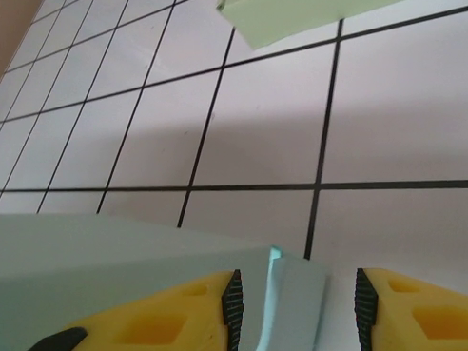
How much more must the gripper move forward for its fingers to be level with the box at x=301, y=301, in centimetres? 4.7 centimetres
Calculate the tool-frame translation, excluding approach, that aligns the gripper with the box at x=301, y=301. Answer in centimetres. right 0.2 centimetres, down 5.6 centimetres
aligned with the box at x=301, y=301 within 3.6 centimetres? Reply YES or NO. NO
